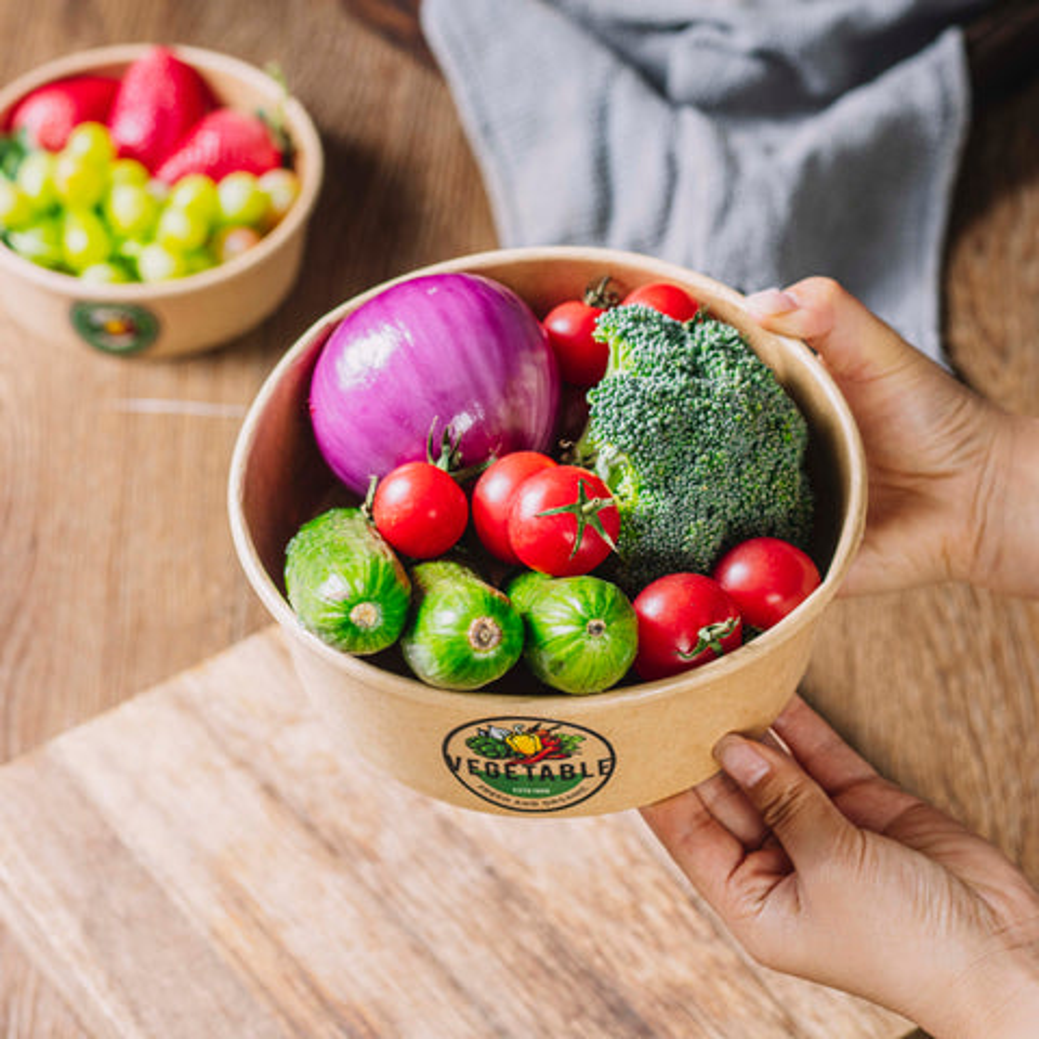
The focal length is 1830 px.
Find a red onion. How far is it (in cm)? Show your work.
Pixel: (433, 377)
Edge pixels: (310, 410), (548, 345)
Span in the image = √((548 − 310)² + (410 − 345)²) = 247 px
Actual span ≈ 6.6 cm
Depth = focal length × actual span / span in the image = 1830 × 6.6 / 247 = 48.9 cm
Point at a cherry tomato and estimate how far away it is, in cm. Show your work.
Pixel: (682, 624)
Edge pixels: (635, 659), (726, 594)
Span in the image = √((726 − 635)² + (659 − 594)²) = 112 px
Actual span ≈ 2.8 cm
Depth = focal length × actual span / span in the image = 1830 × 2.8 / 112 = 45.8 cm
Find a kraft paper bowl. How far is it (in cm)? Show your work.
Pixel: (607, 724)
Edge pixels: (247, 576), (827, 598)
Span in the image = √((827 − 247)² + (598 − 576)²) = 580 px
Actual span ≈ 15.4 cm
Depth = focal length × actual span / span in the image = 1830 × 15.4 / 580 = 48.6 cm
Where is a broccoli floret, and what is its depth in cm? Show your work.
Pixel: (693, 444)
Edge pixels: (648, 308), (724, 550)
Span in the image = √((724 − 648)² + (550 − 308)²) = 254 px
Actual span ≈ 6.7 cm
Depth = focal length × actual span / span in the image = 1830 × 6.7 / 254 = 48.3 cm
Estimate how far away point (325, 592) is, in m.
0.44
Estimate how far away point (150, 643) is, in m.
0.66
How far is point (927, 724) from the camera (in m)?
0.63
